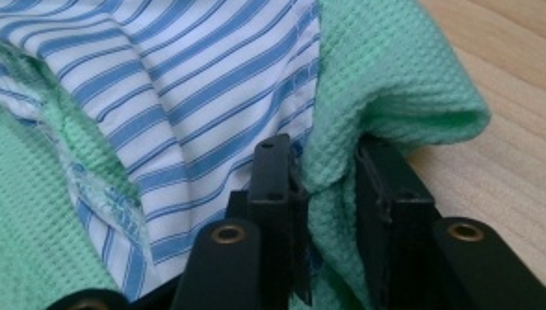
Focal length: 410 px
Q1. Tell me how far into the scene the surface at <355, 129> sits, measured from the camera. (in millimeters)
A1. 86 millimeters

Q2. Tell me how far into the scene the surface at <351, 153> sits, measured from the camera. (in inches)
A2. 3.4 inches

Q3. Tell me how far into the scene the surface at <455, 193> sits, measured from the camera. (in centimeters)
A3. 11.0 centimeters

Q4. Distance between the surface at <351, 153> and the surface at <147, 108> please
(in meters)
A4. 0.049 meters

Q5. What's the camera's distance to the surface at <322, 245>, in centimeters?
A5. 8.4 centimeters

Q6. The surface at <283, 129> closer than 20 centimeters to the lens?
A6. Yes

